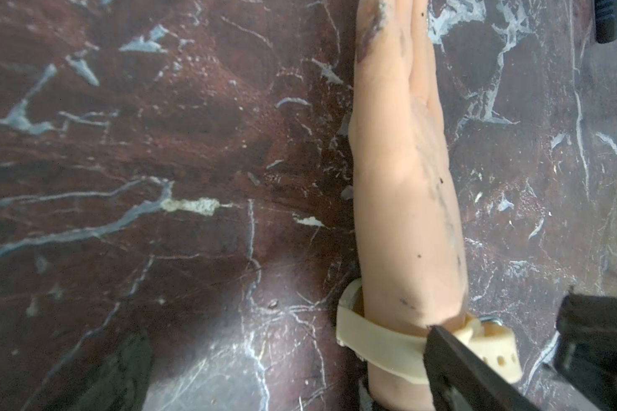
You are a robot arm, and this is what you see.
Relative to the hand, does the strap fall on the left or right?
From what I can see, right.
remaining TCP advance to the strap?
Around 0.6cm forward.
